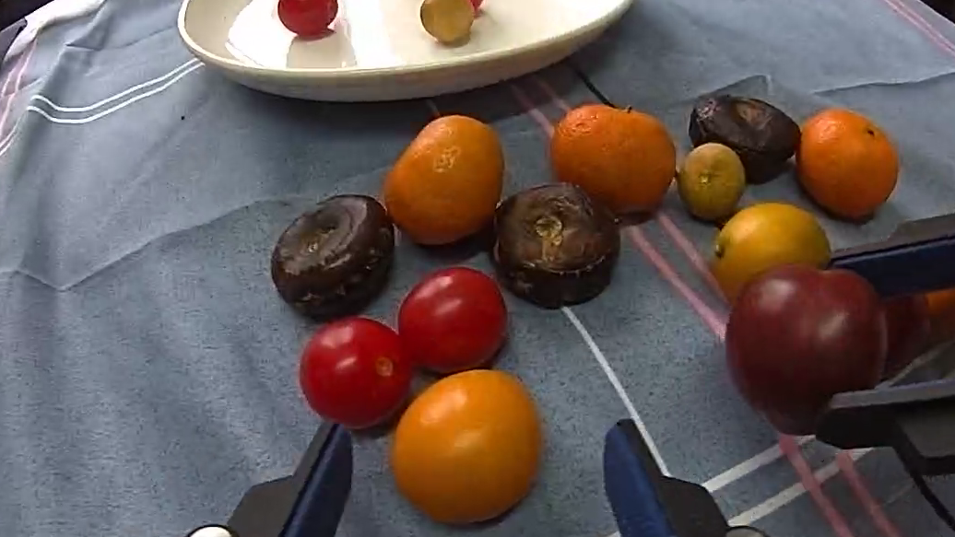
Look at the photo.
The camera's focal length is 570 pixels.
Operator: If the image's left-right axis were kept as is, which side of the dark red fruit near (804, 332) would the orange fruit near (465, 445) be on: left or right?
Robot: left
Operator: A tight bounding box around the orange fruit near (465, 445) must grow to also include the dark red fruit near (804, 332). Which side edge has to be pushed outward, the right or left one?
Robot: right
